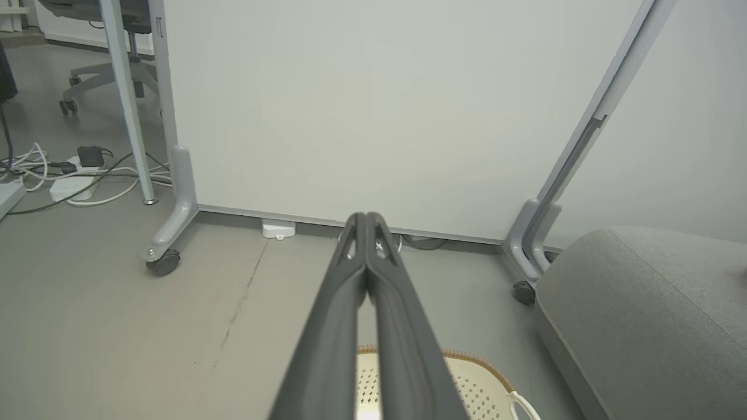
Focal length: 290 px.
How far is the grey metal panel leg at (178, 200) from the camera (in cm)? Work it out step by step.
Real span ~ 23.1 cm
Edge pixels: (165, 252), (190, 159)
Span in the image = sqrt((190 - 165)**2 + (252 - 159)**2) = 96 px
Distance from the camera = focal length * real span / span in the image = 290 * 23.1 / 96 = 69.8 cm
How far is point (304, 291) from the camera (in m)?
0.689
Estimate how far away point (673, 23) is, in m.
0.590
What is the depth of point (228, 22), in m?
0.552
